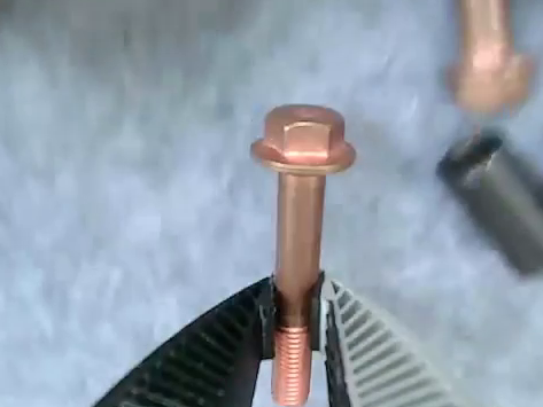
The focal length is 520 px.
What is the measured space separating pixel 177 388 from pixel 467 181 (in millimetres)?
72

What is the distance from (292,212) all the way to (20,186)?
72mm

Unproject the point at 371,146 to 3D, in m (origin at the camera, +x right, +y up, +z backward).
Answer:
(0.024, 0.014, -0.123)

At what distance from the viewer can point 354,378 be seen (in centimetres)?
9.0

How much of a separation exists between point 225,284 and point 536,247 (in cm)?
7.9

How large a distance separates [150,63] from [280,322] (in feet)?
0.221

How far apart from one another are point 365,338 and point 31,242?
0.092 m

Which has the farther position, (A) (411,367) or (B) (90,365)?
(B) (90,365)

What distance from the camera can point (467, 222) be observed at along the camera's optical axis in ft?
0.424

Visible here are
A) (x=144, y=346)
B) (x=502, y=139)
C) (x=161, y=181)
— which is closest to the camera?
(x=502, y=139)

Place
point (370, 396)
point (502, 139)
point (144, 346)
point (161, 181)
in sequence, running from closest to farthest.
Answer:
point (370, 396) < point (502, 139) < point (161, 181) < point (144, 346)

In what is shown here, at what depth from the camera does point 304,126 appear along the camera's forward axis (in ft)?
0.320

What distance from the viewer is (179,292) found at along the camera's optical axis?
5.68 inches

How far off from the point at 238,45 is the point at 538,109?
70 millimetres

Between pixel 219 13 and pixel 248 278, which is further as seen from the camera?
pixel 248 278

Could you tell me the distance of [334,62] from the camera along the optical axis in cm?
11.7

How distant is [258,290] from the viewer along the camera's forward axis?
122mm

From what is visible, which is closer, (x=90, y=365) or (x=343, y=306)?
(x=343, y=306)

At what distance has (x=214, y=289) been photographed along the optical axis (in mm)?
143

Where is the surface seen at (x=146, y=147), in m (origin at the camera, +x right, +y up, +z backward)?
(-0.030, 0.014, -0.128)

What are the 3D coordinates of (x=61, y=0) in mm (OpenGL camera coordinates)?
(-45, 44, -116)

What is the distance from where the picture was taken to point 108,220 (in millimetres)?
136

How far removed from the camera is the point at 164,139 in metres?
0.127
